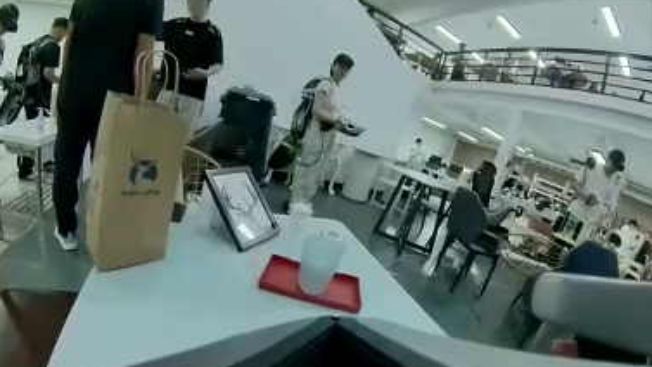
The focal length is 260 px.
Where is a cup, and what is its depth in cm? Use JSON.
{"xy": [322, 248], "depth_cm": 47.8}
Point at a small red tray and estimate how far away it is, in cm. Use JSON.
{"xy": [281, 276], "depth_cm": 49.2}
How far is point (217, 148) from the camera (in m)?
2.307
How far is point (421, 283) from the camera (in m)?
1.924
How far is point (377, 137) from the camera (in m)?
3.673
